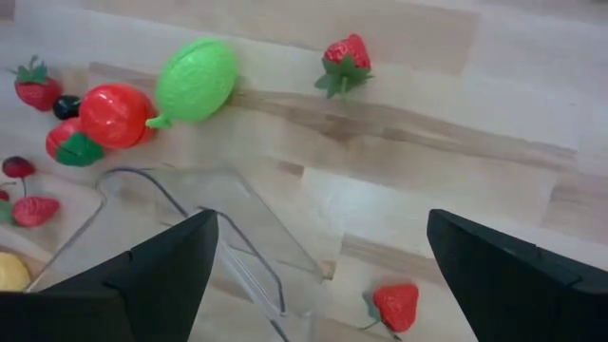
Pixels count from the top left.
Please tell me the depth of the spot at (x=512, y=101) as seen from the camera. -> It's about 208mm away.
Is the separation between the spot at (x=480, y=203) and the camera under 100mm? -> No
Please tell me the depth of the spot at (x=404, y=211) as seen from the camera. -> Its depth is about 234mm.
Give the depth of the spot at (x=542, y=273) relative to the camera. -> It's about 68mm away.
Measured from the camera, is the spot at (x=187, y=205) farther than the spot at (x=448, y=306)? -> Yes
